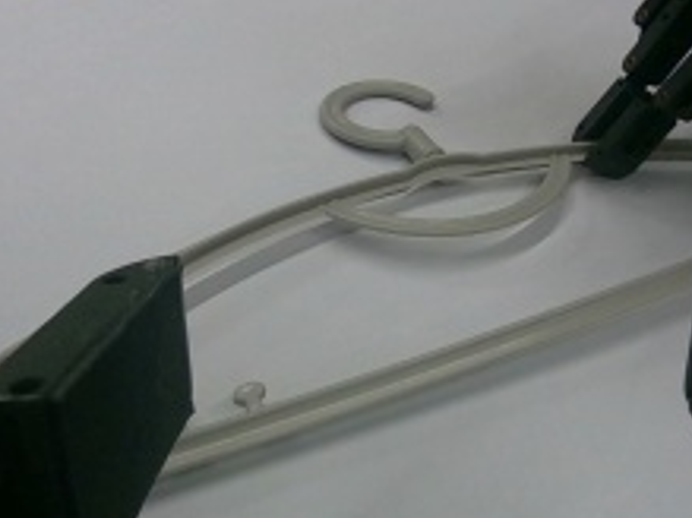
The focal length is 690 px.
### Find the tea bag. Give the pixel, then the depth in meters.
can't see any tea bag

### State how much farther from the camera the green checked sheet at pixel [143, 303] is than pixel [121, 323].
green checked sheet not found

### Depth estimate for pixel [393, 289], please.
0.265 m

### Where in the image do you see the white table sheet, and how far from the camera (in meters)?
[36, 105], 0.335 m

